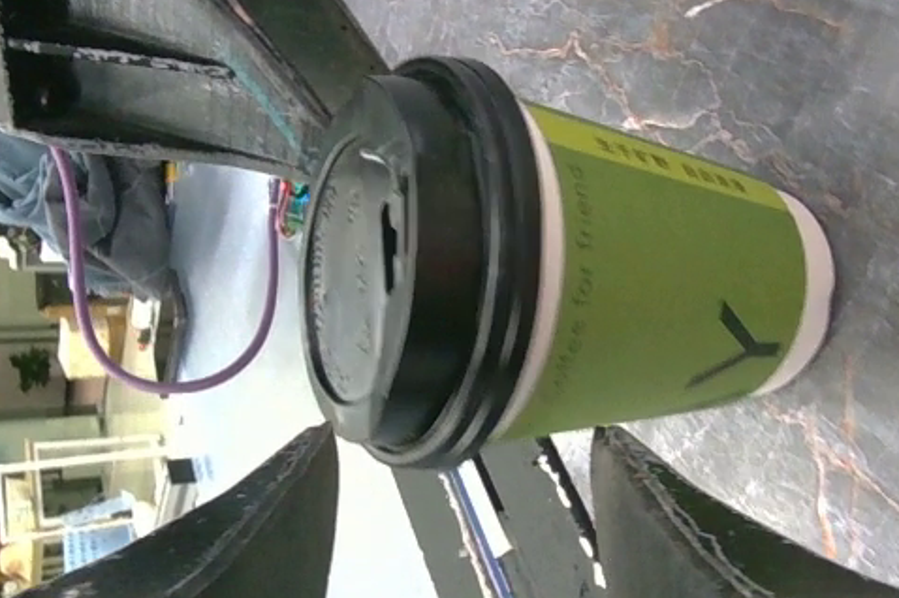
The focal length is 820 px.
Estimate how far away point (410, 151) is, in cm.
14.4
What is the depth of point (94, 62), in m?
0.197
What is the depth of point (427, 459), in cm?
16.8
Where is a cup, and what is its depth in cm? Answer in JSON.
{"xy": [567, 281], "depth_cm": 15.2}
